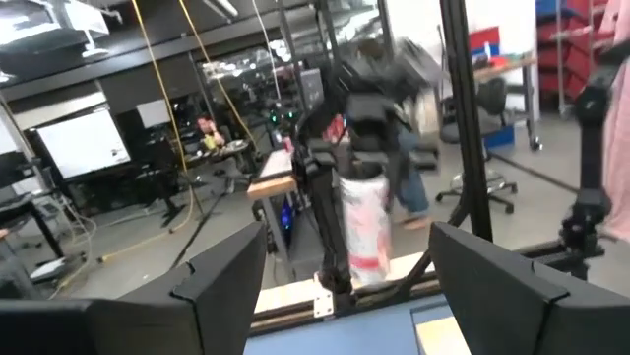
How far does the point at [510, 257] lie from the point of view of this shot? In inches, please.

3.0in

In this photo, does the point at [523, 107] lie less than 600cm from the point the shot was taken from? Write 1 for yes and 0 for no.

1

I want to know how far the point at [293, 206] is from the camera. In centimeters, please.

305.3cm

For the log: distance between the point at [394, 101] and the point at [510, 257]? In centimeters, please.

43.3cm

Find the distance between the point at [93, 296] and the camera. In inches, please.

112.0in

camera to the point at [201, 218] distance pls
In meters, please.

4.101m

